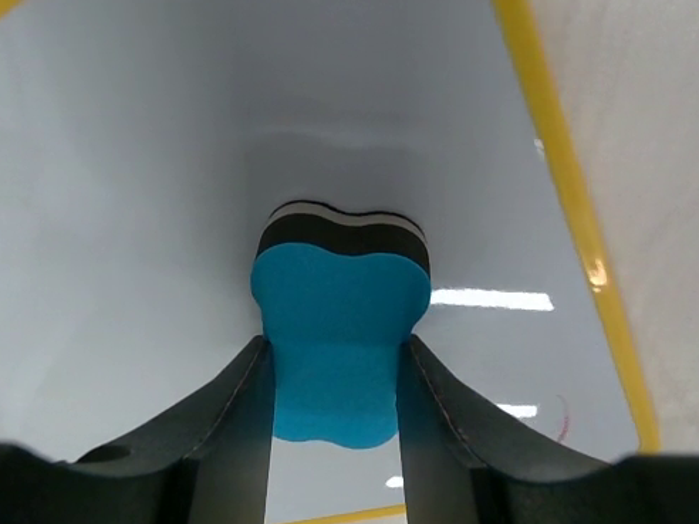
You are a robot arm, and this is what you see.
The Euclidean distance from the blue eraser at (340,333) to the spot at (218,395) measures 4.9cm.
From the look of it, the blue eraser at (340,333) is 14.3cm from the camera.
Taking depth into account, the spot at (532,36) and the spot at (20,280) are 15.4cm apart.
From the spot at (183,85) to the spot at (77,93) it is 2.6cm.
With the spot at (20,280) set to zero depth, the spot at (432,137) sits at -3.9cm.
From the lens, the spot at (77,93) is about 12.6cm away.
